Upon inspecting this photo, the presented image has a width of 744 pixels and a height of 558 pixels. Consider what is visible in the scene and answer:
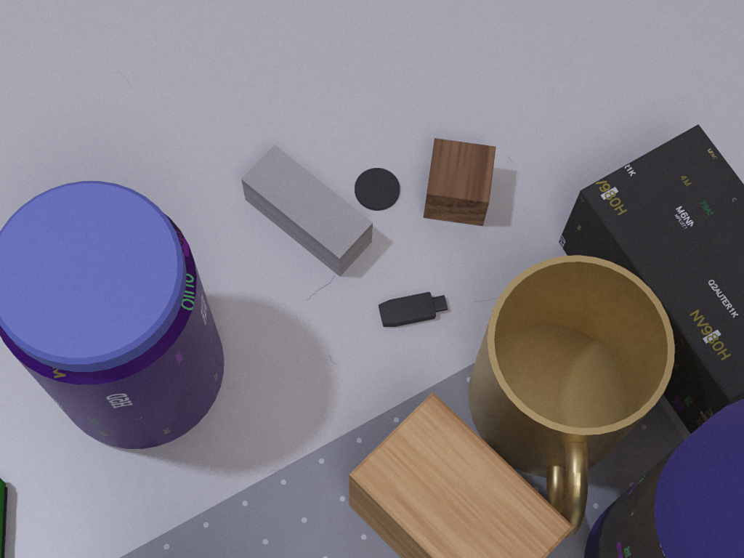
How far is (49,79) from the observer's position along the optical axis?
2.286ft

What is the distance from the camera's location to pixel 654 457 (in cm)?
63.0

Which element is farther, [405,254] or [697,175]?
[405,254]

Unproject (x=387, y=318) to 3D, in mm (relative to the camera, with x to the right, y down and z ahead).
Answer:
(8, 20, 646)

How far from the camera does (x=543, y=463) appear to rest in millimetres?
599

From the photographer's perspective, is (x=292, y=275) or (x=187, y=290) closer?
(x=187, y=290)

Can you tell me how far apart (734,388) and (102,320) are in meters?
0.282

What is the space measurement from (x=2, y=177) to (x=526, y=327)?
28.9cm

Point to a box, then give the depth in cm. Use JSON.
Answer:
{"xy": [679, 258], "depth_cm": 59.2}

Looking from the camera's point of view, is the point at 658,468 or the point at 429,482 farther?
the point at 429,482

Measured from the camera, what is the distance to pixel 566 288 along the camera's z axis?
59.7 cm

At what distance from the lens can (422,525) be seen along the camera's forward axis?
53.5 centimetres

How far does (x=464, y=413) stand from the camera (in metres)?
0.636

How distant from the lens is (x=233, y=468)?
625 millimetres

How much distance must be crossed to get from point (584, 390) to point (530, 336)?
0.126 ft

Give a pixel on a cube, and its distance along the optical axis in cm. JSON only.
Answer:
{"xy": [459, 182], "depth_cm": 64.5}

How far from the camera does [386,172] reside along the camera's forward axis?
26.72 inches

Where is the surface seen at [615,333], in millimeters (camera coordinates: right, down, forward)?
(119, 27, 619)

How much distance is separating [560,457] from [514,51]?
0.803 feet
